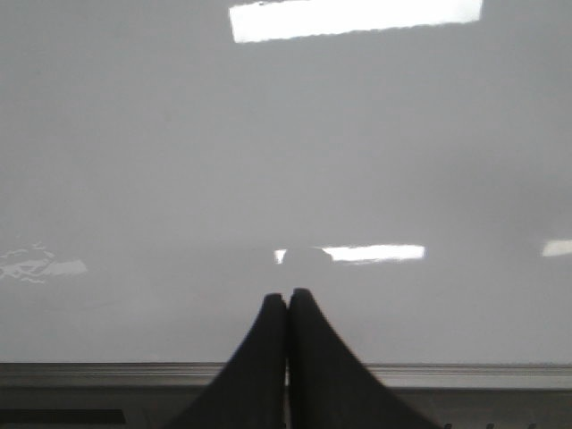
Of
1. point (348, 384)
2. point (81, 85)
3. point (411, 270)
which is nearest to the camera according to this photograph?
point (348, 384)

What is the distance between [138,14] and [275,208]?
20.2 cm

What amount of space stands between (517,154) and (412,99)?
0.092 meters

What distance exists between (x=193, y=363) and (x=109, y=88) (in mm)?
236

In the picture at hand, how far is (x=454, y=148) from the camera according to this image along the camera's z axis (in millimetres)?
350

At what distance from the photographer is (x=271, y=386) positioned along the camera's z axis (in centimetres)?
7.2

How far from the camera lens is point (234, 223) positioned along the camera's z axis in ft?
1.167

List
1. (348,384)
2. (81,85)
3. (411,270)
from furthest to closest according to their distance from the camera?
(81,85)
(411,270)
(348,384)

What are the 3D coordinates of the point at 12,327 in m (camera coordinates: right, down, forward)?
(-0.224, 0.099, 0.357)

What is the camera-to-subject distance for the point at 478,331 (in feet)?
1.115

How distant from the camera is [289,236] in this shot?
353mm

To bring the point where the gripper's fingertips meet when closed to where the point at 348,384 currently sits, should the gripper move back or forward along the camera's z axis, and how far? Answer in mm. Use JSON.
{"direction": "back", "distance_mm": 45}

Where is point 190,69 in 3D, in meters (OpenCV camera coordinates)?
(-0.083, -0.114, 0.367)

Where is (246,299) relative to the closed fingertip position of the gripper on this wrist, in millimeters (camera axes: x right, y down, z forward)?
(-36, 44, 233)

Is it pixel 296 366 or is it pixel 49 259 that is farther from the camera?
pixel 49 259

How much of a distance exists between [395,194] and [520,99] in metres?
0.123

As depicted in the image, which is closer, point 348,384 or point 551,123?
point 348,384

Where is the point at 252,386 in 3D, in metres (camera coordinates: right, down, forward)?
(-0.006, 0.030, 0.072)

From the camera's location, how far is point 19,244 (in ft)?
1.193

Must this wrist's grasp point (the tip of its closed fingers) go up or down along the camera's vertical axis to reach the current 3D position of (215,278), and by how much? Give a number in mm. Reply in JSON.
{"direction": "down", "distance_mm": 27}

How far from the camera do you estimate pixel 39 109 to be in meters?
0.372

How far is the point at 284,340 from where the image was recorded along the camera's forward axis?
0.295ft

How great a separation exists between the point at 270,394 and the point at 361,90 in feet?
1.044

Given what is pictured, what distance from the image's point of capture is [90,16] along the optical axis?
377 millimetres

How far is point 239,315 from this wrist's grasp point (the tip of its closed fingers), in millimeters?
242

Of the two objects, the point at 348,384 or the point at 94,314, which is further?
the point at 94,314

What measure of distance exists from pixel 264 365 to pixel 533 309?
326 millimetres
